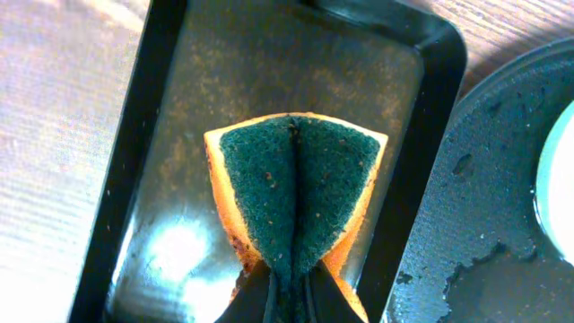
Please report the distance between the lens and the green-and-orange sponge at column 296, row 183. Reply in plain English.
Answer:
89 millimetres or so.
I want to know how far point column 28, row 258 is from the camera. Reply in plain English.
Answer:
Somewhere near 192 millimetres.
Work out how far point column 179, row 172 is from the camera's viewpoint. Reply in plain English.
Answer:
199 millimetres or so.
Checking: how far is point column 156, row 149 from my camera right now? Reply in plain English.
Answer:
It's about 195 millimetres away.
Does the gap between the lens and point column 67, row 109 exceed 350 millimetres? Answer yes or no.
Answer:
No.
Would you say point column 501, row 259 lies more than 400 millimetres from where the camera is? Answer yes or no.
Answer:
No.
